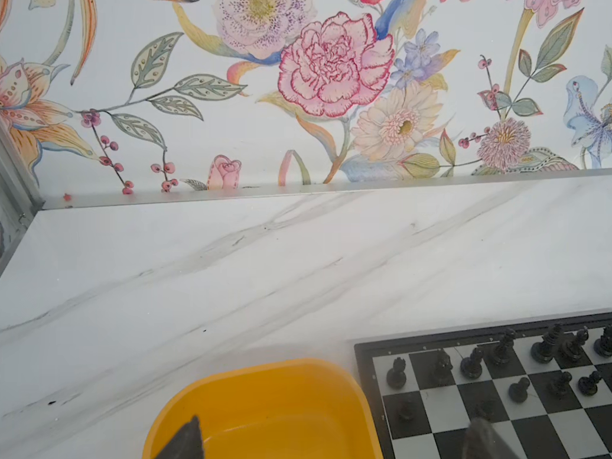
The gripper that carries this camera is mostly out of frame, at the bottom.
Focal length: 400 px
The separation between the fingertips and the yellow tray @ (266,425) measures 28.9 centimeters.
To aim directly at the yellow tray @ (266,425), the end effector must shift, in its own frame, down.
